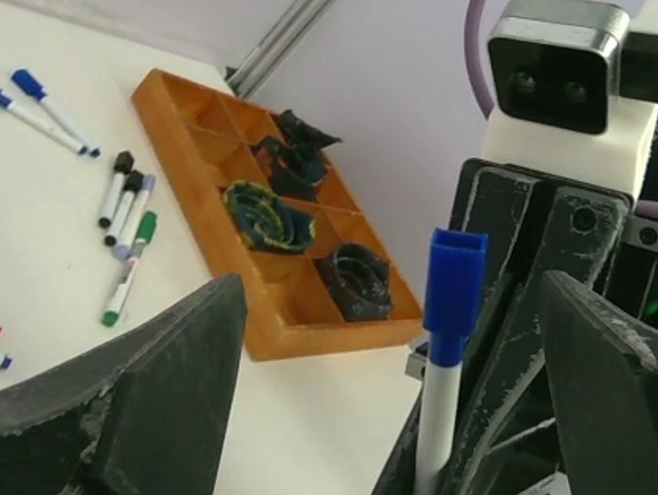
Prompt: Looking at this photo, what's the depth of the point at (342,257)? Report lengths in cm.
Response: 66.8 centimeters

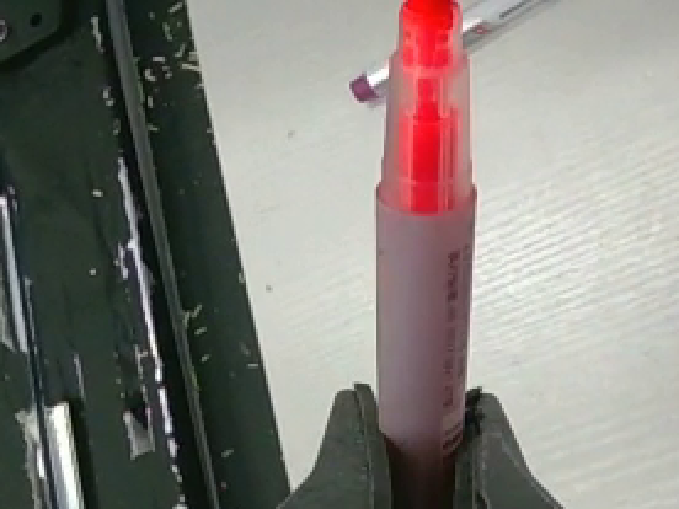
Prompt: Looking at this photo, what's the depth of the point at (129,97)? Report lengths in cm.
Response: 42.2 centimeters

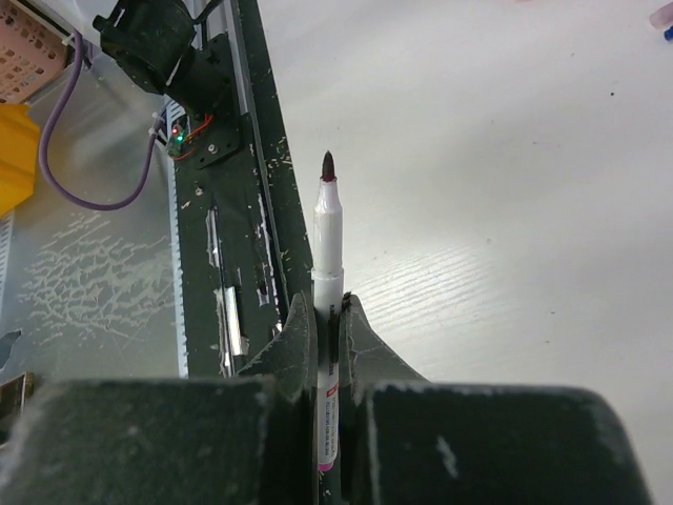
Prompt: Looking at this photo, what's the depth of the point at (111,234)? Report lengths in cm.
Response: 53.2 centimeters

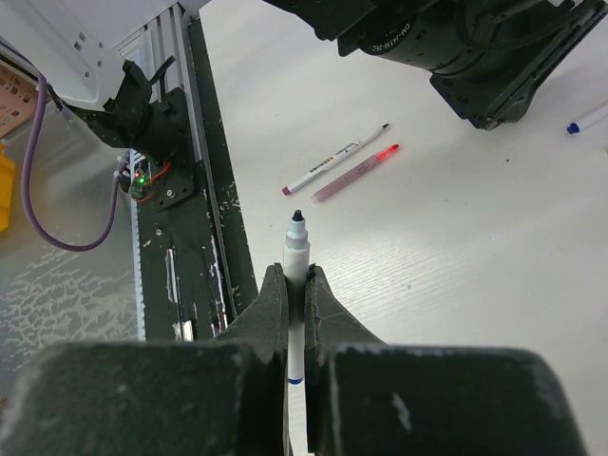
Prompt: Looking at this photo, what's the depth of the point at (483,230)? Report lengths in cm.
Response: 32.3 centimeters

